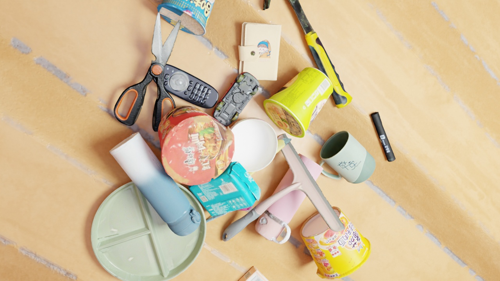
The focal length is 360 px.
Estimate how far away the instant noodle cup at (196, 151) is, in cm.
68.7
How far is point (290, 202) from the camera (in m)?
0.76
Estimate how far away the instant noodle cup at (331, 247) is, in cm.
81.7
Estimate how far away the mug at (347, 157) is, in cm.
82.7
